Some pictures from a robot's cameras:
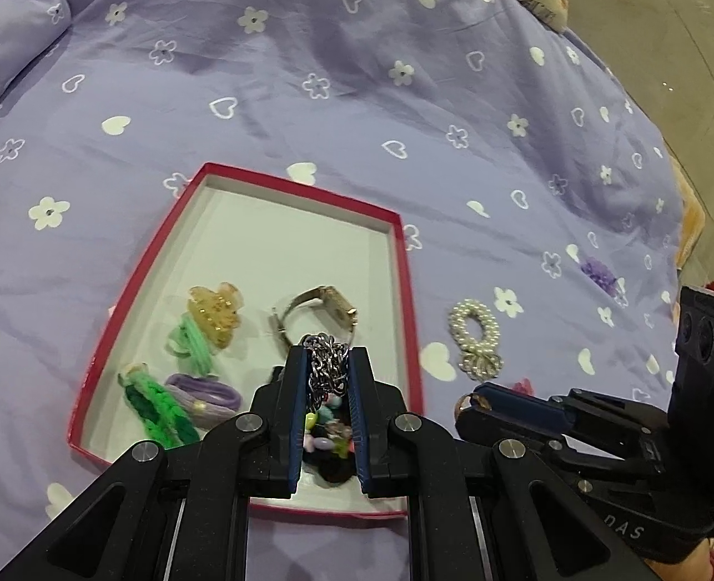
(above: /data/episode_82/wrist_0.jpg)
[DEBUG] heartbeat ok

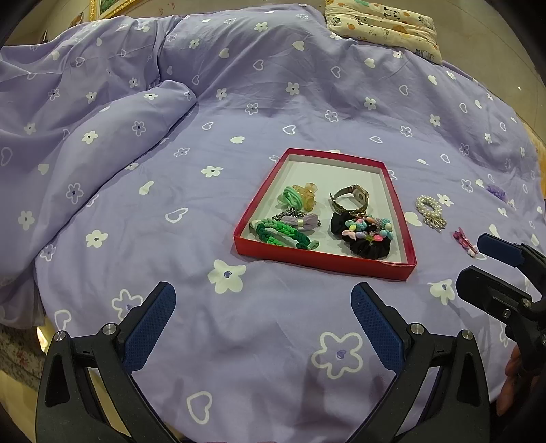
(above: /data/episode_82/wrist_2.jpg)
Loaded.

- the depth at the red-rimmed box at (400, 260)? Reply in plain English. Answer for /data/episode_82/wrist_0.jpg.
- Approximately 12.7 inches.
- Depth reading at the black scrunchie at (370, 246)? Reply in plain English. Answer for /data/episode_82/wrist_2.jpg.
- It's roughly 8.7 inches from the lens.
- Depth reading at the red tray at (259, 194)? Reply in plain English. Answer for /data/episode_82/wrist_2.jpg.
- Somewhere near 12.1 inches.
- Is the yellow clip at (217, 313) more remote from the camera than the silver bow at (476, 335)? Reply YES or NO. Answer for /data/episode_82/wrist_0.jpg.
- NO.
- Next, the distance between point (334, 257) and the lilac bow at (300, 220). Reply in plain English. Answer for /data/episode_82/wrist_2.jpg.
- That's roughly 2.9 inches.
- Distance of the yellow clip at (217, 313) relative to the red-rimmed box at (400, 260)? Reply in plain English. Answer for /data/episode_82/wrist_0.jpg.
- Around 7.0 inches.
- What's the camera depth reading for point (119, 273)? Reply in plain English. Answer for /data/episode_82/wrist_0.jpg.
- The camera is 8.7 inches from point (119, 273).
